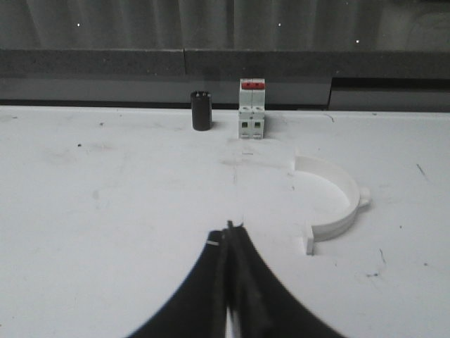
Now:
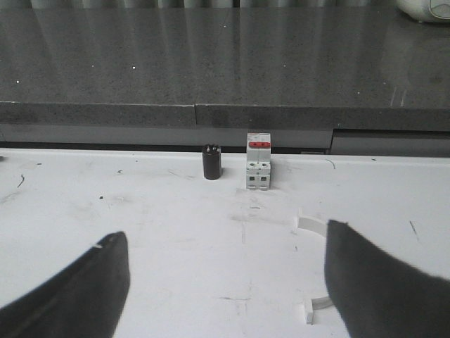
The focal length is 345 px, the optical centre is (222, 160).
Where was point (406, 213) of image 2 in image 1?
[412, 157]
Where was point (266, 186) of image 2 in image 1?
[260, 134]
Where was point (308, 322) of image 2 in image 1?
[308, 253]
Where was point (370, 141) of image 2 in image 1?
[371, 94]
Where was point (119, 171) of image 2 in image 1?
[101, 123]
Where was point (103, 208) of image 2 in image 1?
[80, 154]
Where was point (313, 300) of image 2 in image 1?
[313, 227]
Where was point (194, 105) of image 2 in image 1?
[183, 51]
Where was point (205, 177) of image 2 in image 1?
[194, 127]
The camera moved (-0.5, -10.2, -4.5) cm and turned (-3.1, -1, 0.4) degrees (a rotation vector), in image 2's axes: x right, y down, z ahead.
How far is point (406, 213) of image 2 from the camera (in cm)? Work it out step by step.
Same point in image 1: (412, 157)
Lens distortion: small
Corrected for the turn = (412, 157) rotated by (3.1, 1, -0.4) degrees = (420, 137)
Disparity in y = 137 - 213 = -76 px
Pixels from centre = 137 - 160 = -23 px
Depth = (focal length × move down - pixels from centre × move ahead) / disparity = (345 × (-10.2) - (-23) × (-4.5)) / (-76) = (-3519 - 103.5) / (-76) = -3622.5 / (-76) = 47.7 cm
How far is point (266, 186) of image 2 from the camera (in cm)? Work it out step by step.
Same point in image 1: (260, 134)
Lens distortion: small
Corrected for the turn = (260, 134) rotated by (3.1, 1, -0.4) degrees = (266, 115)
Disparity in y = 115 - 186 = -71 px
Pixels from centre = 115 - 160 = -45 px
Depth = (focal length × move down - pixels from centre × move ahead) / disparity = (345 × (-10.2) - (-45) × (-4.5)) / (-71) = (-3519 - 202.5) / (-71) = -3721.5 / (-71) = 52.4 cm
